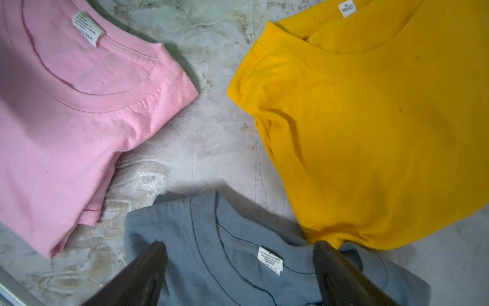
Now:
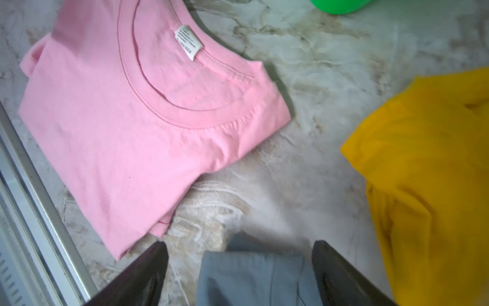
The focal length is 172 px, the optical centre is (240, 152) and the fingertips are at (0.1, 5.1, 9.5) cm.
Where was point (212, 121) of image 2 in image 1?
[121, 103]
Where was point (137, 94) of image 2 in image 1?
[40, 86]
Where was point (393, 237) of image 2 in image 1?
[273, 150]
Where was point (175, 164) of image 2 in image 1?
[90, 149]
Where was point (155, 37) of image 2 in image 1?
[50, 25]
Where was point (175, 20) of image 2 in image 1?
[70, 6]
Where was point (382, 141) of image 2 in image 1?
[251, 78]
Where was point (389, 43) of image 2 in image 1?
[246, 0]
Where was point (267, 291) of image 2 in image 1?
[190, 229]
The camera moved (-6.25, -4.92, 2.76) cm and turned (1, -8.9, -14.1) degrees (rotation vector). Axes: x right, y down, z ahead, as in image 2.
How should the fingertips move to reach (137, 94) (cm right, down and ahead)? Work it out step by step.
Match in image 1: (40, 86)
Lens distortion: small
Without the rotation = (40, 86) rotated by (-1, 8.9, 14.1) degrees = (112, 61)
Shift in y = 61 − 94 = -33 px
Pixels from centre = 61 − 152 = -91 px
Depth = (focal length × move down − pixels from centre × move ahead) / shift = (172 × (-4.92) − (-91) × 2.76) / (-33) = (-846.24 − (-251.16)) / (-33) = -595.08 / (-33) = 18.0 cm
Right of the camera ≈ -10.9 cm
Down from the camera ≈ -5.7 cm
From the fingertips = (right, down, depth) − fingertips = (-10.9, -5.7, 18.0) − (0.1, 5.1, 9.5) = (-11.0, -10.8, 8.5) cm
Would the fingertips close on that exact spot? no
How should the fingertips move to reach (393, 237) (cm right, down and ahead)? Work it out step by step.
Match in image 1: (273, 150)
Lens distortion: small
Without the rotation = (273, 150) rotated by (-1, 8.9, 14.1) degrees = (301, 165)
Shift in x = 301 − 393 = -92 px
Pixels from centre = 301 − 240 = 61 px
Depth = (focal length × move right − pixels from centre × move ahead) / shift = (172 × (-6.25) − 61 × 2.76) / (-92) = (-1075 − 168.36) / (-92) = -1243.36 / (-92) = 13.5 cm
Right of the camera ≈ 12.1 cm
Down from the camera ≈ 6.4 cm
From the fingertips = (right, down, depth) − fingertips = (12.1, 6.4, 13.5) − (0.1, 5.1, 9.5) = (12.0, 1.3, 4.0) cm
Would the fingertips close on that exact spot? no
